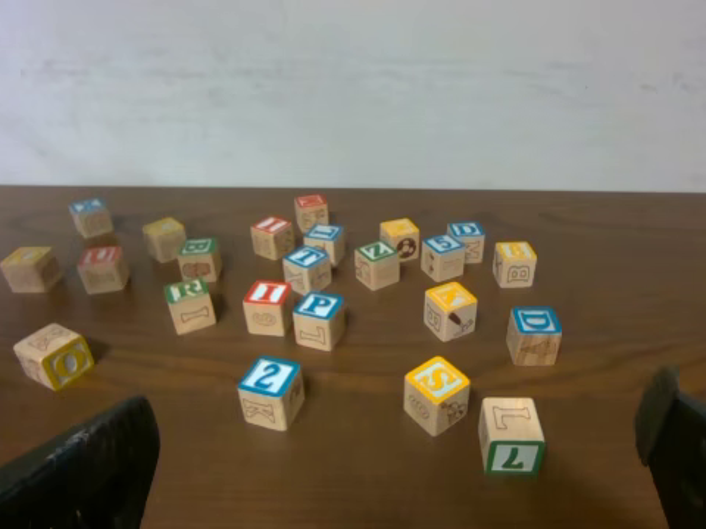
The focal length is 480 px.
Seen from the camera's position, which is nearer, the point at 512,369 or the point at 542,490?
the point at 542,490

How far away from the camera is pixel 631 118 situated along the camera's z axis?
0.54 m

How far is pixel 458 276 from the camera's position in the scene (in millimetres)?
430

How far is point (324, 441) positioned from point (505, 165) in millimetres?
431

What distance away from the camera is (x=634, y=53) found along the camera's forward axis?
0.50 m

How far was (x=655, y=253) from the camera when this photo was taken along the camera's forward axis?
450 millimetres

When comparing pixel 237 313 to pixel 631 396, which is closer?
pixel 631 396

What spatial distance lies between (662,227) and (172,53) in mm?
580

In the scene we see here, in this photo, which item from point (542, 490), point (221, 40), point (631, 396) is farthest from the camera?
point (221, 40)

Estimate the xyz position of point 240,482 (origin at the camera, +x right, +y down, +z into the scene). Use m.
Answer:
(-0.062, 0.121, 0.270)

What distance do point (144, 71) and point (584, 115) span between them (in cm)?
51.7

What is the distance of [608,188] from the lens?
1.935 feet

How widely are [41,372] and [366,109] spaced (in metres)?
0.41

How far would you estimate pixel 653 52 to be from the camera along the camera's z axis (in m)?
0.50

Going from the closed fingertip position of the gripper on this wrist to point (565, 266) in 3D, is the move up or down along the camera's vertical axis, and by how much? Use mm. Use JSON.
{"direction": "up", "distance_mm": 32}

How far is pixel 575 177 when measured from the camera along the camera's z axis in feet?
1.92

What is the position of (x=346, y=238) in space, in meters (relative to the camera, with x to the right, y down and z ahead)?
(-0.006, -0.027, 0.505)

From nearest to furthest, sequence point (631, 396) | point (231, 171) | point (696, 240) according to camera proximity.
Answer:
point (631, 396)
point (696, 240)
point (231, 171)

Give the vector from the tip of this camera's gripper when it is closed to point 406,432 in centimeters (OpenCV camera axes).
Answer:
(2.5, 6.8, 19.5)

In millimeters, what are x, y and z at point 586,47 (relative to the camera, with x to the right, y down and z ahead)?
(258, -240, 505)

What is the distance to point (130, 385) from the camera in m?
0.34

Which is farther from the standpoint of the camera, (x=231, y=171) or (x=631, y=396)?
(x=231, y=171)

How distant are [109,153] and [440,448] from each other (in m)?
0.56

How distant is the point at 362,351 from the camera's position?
0.35 meters

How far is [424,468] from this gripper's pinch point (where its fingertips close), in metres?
0.20

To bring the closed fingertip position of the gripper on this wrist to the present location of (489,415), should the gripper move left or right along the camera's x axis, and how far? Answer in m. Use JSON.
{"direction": "right", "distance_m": 0.068}

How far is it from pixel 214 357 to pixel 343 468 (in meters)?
0.14
